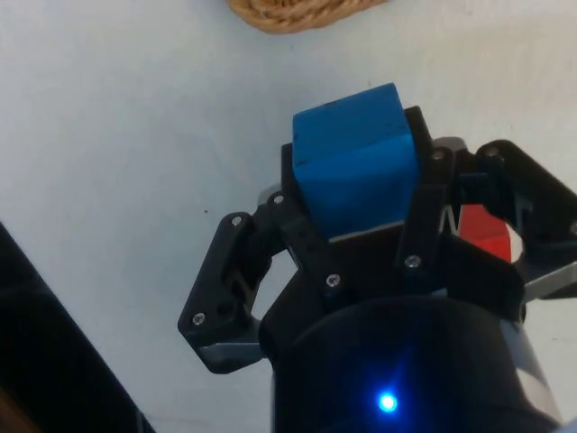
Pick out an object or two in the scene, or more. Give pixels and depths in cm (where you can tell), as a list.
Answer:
- red cube [484,231]: 39.1 cm
- blue cube [352,164]
- woven wicker basket [297,12]

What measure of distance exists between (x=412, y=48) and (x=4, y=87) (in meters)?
0.280

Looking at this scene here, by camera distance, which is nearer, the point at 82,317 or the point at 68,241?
the point at 68,241

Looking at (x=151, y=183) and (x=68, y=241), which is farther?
(x=68, y=241)

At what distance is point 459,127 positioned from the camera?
38.4cm

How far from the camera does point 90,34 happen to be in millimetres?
359

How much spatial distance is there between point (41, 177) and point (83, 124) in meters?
0.066

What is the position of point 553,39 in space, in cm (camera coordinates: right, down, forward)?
(16.2, -11.6, 34.2)

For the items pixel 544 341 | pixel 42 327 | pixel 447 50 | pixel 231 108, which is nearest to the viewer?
pixel 447 50

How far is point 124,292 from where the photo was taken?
0.516 metres

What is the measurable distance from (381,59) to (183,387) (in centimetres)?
42.0

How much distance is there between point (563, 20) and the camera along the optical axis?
0.334m

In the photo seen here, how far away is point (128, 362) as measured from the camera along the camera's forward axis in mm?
585

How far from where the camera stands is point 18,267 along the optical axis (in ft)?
4.603

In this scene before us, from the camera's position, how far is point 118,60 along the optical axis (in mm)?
369

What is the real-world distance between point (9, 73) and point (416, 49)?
0.904 feet

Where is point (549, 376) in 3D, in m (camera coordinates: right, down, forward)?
(0.258, 0.150, 0.552)

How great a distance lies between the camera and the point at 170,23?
351mm
